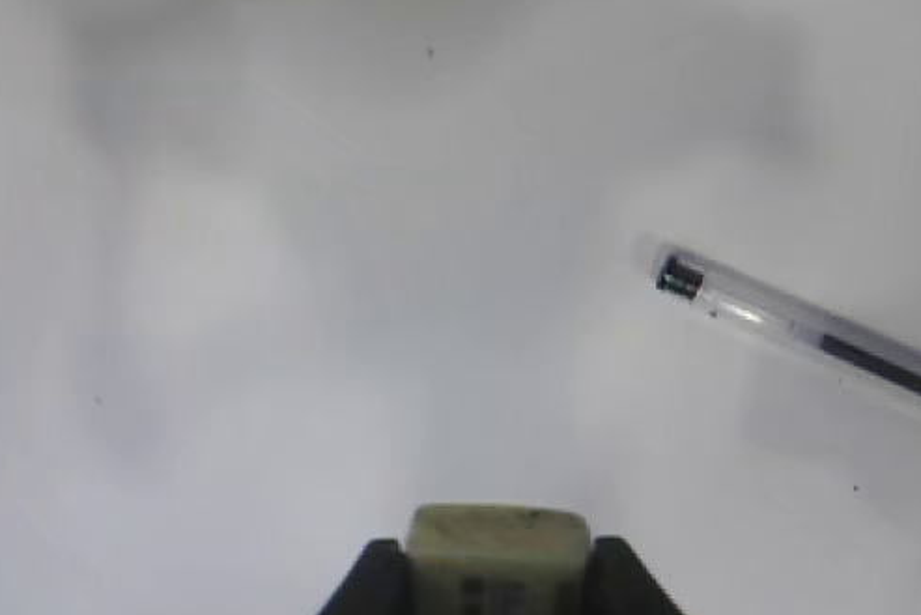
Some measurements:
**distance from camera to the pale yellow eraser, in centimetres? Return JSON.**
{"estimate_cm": 10}

